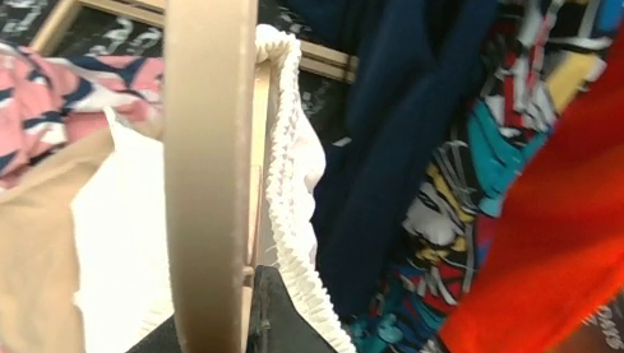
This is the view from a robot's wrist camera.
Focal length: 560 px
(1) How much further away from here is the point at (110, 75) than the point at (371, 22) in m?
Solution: Approximately 0.143 m.
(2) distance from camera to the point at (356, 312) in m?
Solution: The camera is 0.547 m from the point at (356, 312).
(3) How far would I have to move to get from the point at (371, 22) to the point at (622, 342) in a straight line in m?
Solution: Looks like 0.417 m.
